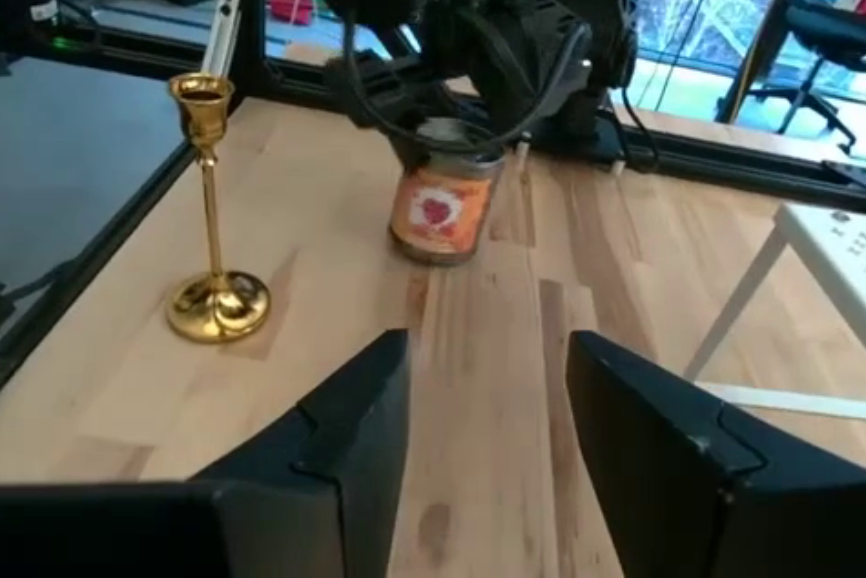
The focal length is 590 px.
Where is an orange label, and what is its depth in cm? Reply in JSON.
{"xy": [438, 212], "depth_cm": 44.1}
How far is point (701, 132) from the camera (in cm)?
77.6
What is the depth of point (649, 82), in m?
3.12
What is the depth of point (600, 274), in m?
0.50
